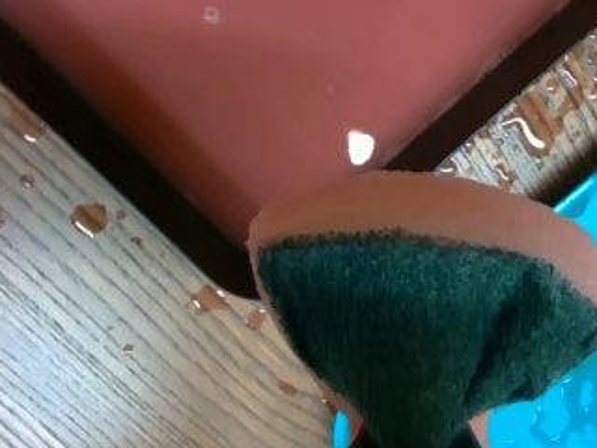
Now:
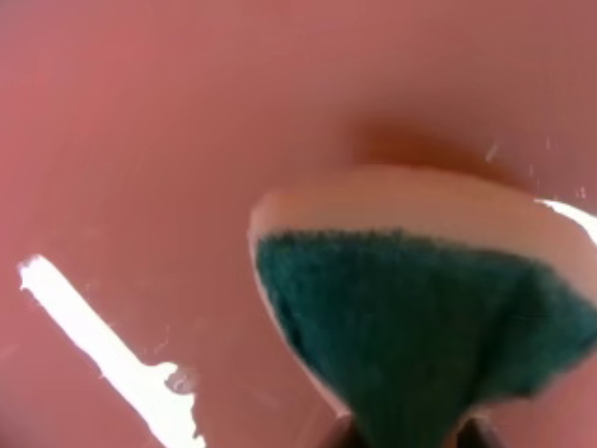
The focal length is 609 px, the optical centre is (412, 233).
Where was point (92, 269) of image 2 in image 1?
out of view
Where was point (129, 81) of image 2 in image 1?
out of view
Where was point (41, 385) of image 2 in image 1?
[119, 17]
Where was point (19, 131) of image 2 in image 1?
out of view
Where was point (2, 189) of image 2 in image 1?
out of view
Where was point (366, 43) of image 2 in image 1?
out of view
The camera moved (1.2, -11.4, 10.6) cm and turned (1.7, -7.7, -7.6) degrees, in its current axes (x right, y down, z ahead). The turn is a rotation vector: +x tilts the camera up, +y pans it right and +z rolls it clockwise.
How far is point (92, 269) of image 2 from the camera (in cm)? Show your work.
Match in image 1: out of view, so can't triangulate
Depth ≈ 11.9 cm
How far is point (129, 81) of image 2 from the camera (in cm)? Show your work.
Match in image 1: out of view, so can't triangulate
Depth ≈ 11.0 cm
